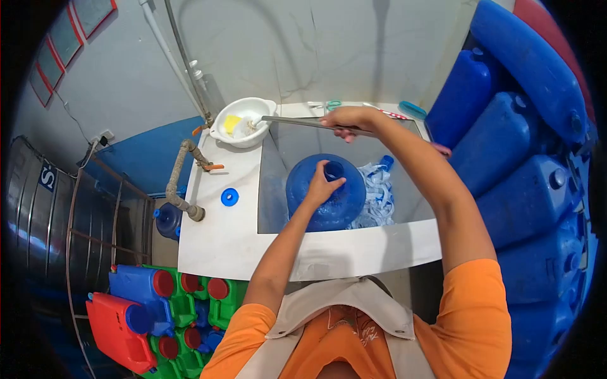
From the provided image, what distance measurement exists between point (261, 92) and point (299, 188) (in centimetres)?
38.5

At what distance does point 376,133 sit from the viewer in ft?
1.100

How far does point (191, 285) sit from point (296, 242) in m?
0.754

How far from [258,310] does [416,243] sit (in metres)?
0.453

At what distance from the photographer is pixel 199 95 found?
488 mm

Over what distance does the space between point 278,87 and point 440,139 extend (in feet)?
1.977

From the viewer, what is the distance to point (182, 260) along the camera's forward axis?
0.463m

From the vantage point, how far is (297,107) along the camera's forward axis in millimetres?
701

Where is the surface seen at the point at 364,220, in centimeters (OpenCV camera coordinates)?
(26.5, 14.5, 88.3)

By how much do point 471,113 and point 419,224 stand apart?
1.266ft

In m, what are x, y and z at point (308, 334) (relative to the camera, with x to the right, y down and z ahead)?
(0.000, 0.196, 0.209)

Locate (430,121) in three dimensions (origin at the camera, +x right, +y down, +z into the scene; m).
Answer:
(0.463, -0.258, 0.599)

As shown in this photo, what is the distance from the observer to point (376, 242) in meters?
0.499

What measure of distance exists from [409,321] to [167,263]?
1822mm

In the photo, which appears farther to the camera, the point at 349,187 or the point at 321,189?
the point at 349,187

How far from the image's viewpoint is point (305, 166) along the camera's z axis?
616mm

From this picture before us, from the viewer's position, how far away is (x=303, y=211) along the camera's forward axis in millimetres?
454

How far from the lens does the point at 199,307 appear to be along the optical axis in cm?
87.6

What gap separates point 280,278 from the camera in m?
0.347
